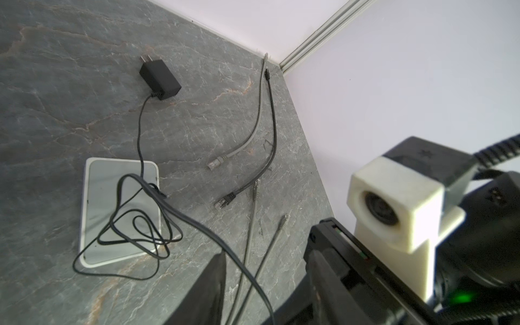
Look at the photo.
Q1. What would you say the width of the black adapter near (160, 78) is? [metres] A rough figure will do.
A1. about 0.04m

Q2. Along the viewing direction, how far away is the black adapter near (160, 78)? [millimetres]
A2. about 285mm

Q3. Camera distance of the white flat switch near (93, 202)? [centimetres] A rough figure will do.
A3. about 20cm

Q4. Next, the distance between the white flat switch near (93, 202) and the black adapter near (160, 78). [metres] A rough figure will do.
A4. about 0.18m

